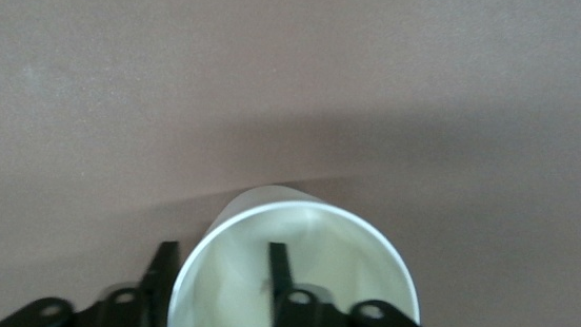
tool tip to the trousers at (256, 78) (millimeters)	can't see any trousers
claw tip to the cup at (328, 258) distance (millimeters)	50
